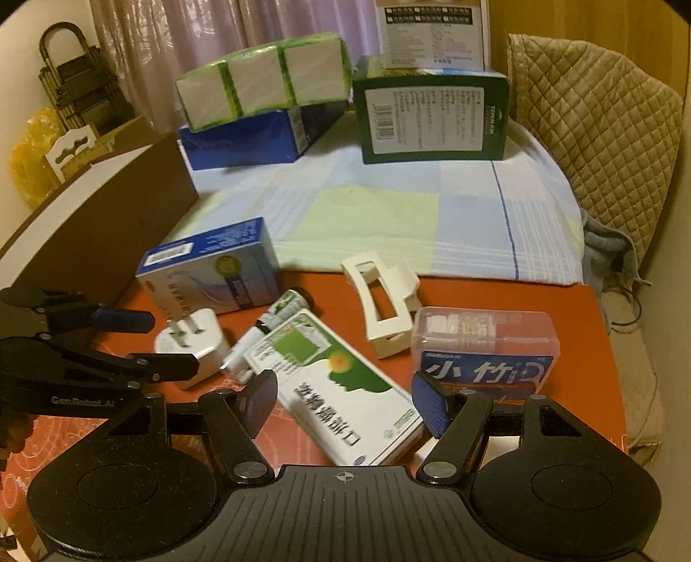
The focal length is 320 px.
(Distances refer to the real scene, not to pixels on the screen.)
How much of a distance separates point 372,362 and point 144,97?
2081 millimetres

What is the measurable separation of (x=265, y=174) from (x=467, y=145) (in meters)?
0.296

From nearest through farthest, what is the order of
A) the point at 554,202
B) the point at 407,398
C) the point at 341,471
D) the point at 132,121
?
1. the point at 341,471
2. the point at 407,398
3. the point at 554,202
4. the point at 132,121

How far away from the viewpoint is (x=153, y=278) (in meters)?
0.240

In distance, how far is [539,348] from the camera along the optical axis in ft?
0.492

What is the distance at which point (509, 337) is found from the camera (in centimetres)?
15.7

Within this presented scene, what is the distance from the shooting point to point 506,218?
0.306m

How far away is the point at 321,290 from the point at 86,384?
20.3 centimetres

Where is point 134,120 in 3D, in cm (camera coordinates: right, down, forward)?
(-86.6, -73.1, 96.5)

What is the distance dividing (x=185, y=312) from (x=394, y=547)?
11.07 inches

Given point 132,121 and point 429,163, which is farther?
point 132,121

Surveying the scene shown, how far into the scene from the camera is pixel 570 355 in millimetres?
197

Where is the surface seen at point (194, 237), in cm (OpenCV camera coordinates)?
(-13.1, -5.3, 25.7)

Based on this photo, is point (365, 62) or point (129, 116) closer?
point (365, 62)

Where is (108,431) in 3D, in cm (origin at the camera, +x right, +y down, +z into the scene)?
(-5.8, 3.3, 5.9)

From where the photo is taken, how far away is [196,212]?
414 mm

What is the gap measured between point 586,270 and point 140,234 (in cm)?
77.7

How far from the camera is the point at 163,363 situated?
173 millimetres

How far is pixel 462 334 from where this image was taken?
16.4 cm

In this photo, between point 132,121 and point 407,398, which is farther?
point 132,121

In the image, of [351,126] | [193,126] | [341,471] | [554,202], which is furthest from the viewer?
[351,126]

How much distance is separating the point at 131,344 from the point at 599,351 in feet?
1.372

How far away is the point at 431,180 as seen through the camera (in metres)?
0.373
